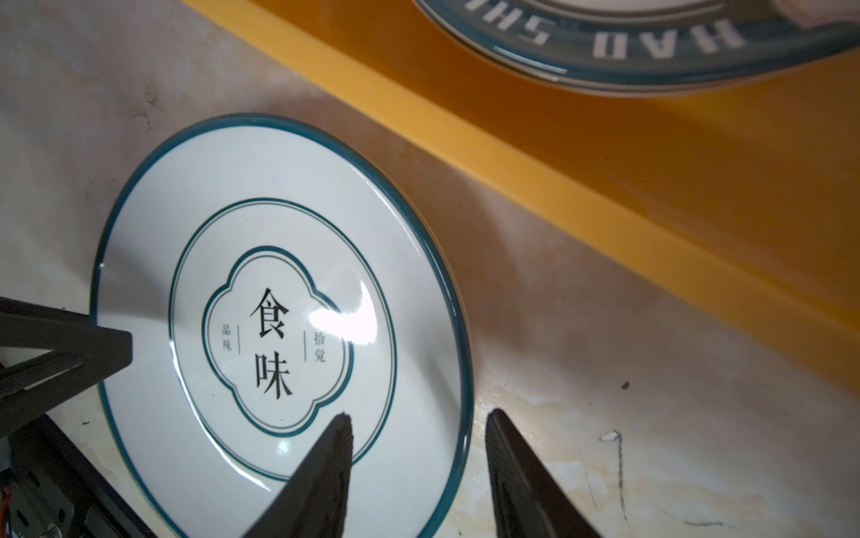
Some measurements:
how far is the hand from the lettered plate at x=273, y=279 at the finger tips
Approx. 0.094 m.
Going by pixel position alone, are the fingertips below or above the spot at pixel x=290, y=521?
Above.
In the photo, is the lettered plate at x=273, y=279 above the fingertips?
Yes.
